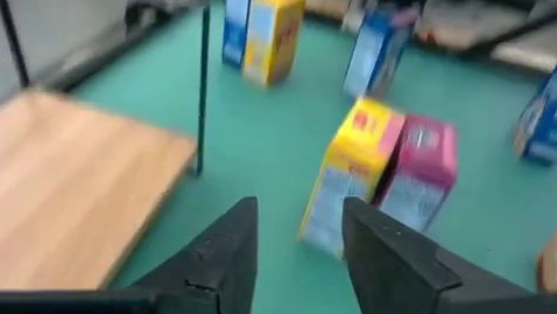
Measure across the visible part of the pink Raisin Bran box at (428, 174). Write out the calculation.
Physical size ≈ 4.3 cm
Opposite edges: (393, 161), (452, 184)
Size in the image = sqrt((452 - 393)^2 + (184 - 161)^2) = 63 px
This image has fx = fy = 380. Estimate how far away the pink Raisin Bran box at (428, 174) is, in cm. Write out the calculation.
Depth = focal length * physical size / size in the image = 380 * 4.3 / 63 = 25.9 cm
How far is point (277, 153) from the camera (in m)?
0.436
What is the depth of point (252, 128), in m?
0.464
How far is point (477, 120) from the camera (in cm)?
53.4
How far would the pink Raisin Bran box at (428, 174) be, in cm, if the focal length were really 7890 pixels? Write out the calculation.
Depth = focal length * physical size / size in the image = 7890 * 4.3 / 63 = 538.5 cm
